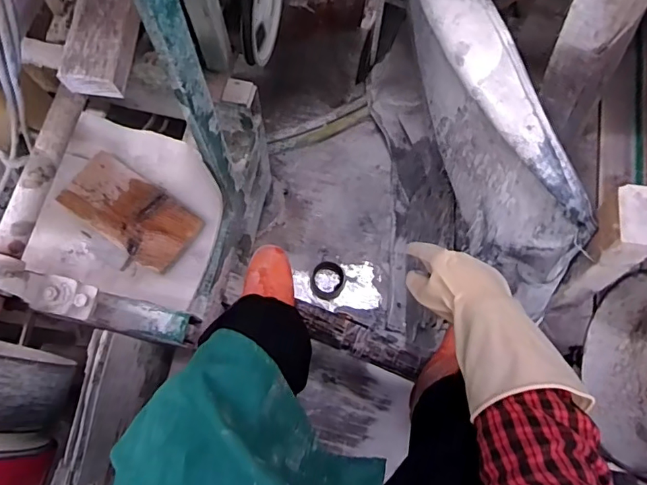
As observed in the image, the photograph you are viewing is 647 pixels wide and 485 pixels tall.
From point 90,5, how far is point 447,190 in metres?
0.793

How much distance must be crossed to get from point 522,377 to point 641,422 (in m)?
0.456

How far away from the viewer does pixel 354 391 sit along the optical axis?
1158 mm

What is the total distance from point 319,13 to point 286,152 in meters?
0.413

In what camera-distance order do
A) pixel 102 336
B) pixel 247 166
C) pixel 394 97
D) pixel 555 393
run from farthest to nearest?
pixel 394 97
pixel 247 166
pixel 102 336
pixel 555 393

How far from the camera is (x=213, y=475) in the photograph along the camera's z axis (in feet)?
1.518

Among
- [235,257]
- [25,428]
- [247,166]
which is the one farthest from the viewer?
[235,257]

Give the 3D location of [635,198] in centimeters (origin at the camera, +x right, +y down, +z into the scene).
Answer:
(36.4, -5.2, 56.9)

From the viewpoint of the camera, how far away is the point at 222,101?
85.5cm

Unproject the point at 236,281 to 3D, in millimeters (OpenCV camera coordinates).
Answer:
(-172, 78, 959)

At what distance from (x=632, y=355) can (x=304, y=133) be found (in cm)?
91.5

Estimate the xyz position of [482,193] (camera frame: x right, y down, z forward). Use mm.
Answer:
(312, -96, 958)

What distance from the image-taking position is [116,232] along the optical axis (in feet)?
2.712

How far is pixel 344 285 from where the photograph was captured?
4.040 ft

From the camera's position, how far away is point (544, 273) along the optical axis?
2.402ft

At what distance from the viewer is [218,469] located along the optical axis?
46.6 cm

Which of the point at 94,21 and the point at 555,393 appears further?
the point at 94,21

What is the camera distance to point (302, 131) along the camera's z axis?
132.8cm

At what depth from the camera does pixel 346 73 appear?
1423 mm

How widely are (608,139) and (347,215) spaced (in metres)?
0.624

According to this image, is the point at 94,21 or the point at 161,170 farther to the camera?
the point at 161,170

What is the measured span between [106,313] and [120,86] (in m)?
0.340
